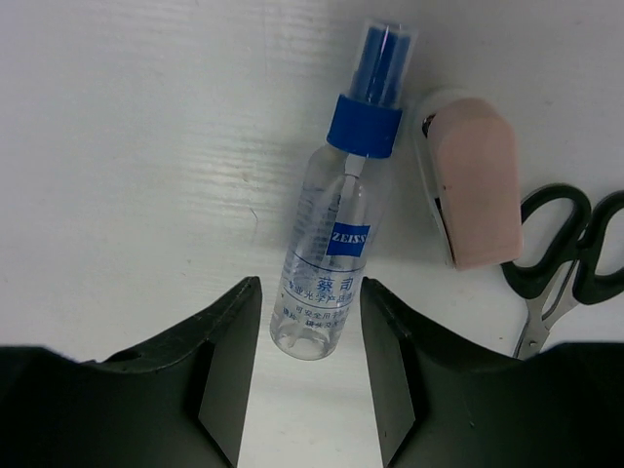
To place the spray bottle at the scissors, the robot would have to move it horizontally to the right in the image.
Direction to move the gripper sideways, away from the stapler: left.
